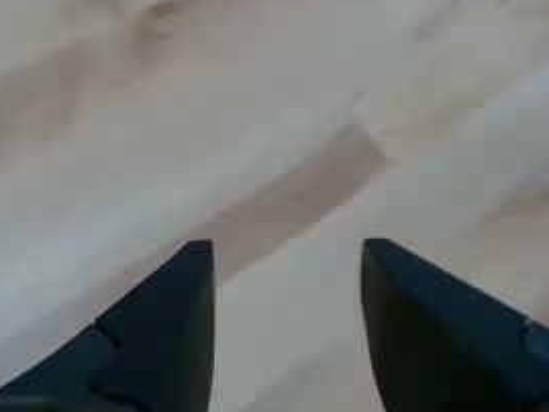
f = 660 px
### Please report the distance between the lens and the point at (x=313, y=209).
It's about 30.3 cm away.

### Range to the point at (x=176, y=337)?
I'd estimate 7.1 cm.

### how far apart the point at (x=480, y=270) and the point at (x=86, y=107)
~19.6 cm

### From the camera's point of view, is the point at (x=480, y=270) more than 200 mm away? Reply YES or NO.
YES

